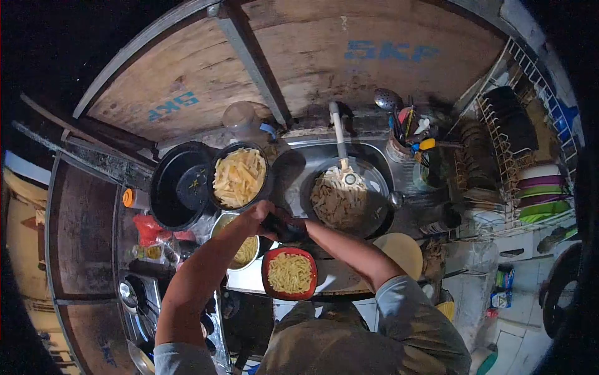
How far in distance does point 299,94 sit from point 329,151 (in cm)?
28.1

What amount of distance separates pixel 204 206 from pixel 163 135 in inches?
16.91

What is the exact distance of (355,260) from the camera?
392 mm

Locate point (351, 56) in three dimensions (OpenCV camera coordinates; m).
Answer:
(0.147, -0.379, 0.408)

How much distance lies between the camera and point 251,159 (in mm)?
626

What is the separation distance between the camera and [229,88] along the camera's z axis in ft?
1.701

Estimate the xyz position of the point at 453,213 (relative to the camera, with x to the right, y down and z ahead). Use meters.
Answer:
(0.573, 0.066, 0.530)

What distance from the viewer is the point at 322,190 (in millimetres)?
726

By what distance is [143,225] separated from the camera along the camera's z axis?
0.744 meters

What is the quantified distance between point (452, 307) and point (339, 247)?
0.905 m

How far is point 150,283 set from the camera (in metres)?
0.671

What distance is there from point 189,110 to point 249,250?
1.883 ft

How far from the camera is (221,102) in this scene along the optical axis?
579 millimetres

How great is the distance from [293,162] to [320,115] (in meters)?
0.223

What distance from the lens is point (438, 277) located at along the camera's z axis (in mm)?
513

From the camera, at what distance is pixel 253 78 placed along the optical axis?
437 millimetres

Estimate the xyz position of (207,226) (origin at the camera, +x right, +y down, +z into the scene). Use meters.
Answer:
(-0.455, 0.157, 0.881)
